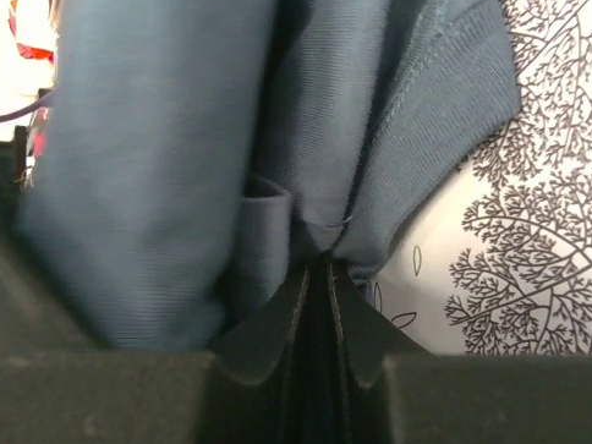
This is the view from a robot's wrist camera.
For this image, determine the depth of point [72, 341].
7.3 cm
When you look at this picture and think about how far things are from the camera, which would you say is nearer, point [141, 228] or point [301, 175]?
point [141, 228]
Tell me: point [197, 69] or point [412, 129], which is nearer the camera?
point [197, 69]
which of point [482, 15] and point [450, 442] does the camera see from farther away
point [482, 15]
What's the length of the vector from point [412, 129] to point [482, 15]?
2.7 cm
Work out how far point [450, 442] is from point [141, 228].
6.7 cm
